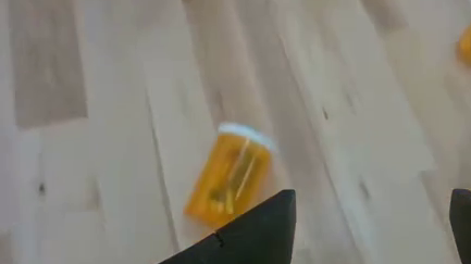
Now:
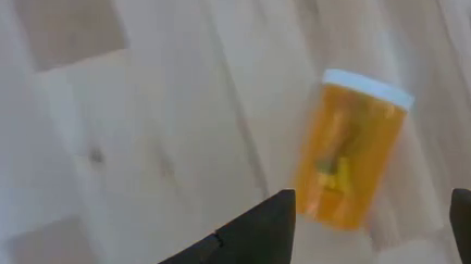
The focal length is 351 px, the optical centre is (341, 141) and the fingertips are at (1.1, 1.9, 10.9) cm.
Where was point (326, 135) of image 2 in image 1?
[217, 169]
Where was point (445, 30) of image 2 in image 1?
[306, 116]
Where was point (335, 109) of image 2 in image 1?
[225, 150]
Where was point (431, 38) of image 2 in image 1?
[297, 120]
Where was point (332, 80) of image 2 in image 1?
[224, 130]
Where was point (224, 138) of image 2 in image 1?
[144, 180]
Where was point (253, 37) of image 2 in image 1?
[176, 114]
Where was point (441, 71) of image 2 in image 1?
[303, 139]
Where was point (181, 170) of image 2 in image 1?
[106, 198]
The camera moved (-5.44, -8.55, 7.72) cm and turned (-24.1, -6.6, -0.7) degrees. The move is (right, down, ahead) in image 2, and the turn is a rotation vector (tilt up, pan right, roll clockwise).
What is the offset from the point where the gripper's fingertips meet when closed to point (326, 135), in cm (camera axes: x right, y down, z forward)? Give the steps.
Match in image 1: (217, 169)
Lens distortion: small
Without the rotation = (217, 169) rotated by (24.1, 6.6, 0.7) degrees = (256, 17)
Shift in y = 17 - 135 = -118 px
Pixels from centre = 17 - 141 = -124 px
Depth = (focal length · move down - pixels from centre · move ahead) / shift = (351 · (-8.55) - (-124) · 7.72) / (-118) = (-3001.05 - (-957.28)) / (-118) = -2043.77 / (-118) = 17.3 cm
Right of the camera = (x - centre x) · depth / focal length = (326 - 341) · 17.3 / 351 = -0.7 cm
Down from the camera = (y - centre y) · depth / focal length = (135 - 141) · 17.3 / 351 = -0.3 cm
Offset = (right, down, depth) - fingertips = (-0.7, -0.3, 17.3) - (1.1, 1.9, 10.9) = (-1.8, -2.2, 6.4) cm
Between the fingers? no
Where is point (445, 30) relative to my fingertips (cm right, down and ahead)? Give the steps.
Match in image 1: (306, 116)
Lens distortion: small
Without the rotation = (306, 116) rotated by (24.1, 6.6, 0.7) degrees = (347, -47)
Shift in x = 347 - 445 = -98 px
Pixels from centre = 347 - 341 = 6 px
Depth = (focal length · move right - pixels from centre · move ahead) / shift = (351 · (-5.44) - 6 · 7.72) / (-98) = (-1909.44 - 46.32) / (-98) = -1955.76 / (-98) = 20.0 cm
Right of the camera = (x - centre x) · depth / focal length = (445 - 341) · 20.0 / 351 = 5.9 cm
Down from the camera = (y - centre y) · depth / focal length = (30 - 141) · 20.0 / 351 = -6.3 cm
Offset = (right, down, depth) - fingertips = (5.9, -6.3, 20.0) - (1.1, 1.9, 10.9) = (4.8, -8.2, 9.1) cm
Between the fingers? no
